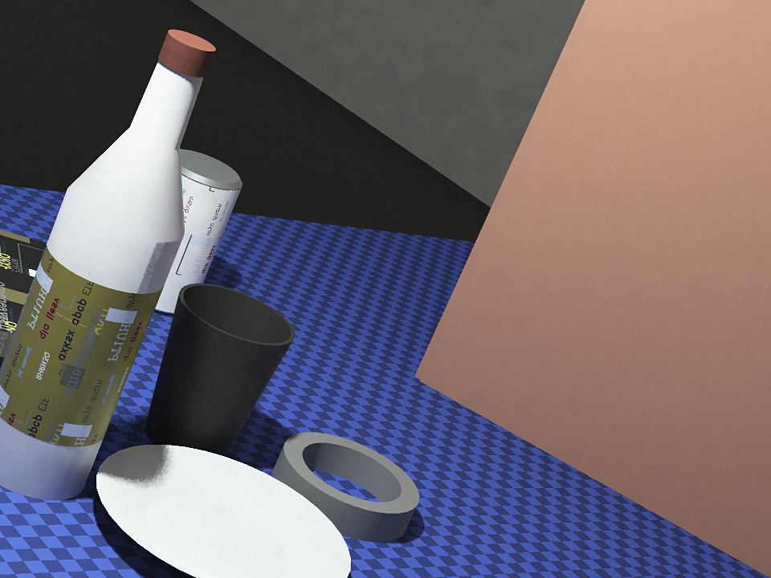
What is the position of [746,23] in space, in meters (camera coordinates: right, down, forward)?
(0.280, -0.206, 1.474)

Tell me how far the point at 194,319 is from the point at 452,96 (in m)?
4.066

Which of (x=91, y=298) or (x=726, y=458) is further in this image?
(x=726, y=458)

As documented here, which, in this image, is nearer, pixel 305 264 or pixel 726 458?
pixel 726 458

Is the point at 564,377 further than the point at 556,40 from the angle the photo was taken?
No

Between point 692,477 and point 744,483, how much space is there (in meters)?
0.042

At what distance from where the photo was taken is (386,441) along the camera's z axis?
4.875 feet

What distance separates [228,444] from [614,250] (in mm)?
392

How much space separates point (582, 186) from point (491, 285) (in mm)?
116

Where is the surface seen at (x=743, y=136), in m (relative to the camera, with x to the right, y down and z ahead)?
(0.280, -0.119, 1.490)

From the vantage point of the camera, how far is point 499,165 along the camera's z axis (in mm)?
5182

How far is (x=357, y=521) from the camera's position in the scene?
130.7cm

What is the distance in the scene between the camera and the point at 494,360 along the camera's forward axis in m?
1.600

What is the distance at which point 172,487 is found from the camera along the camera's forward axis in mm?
1260

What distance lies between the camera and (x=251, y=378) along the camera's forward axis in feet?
4.245

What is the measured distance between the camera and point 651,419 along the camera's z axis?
5.112 ft

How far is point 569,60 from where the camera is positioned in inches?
60.30
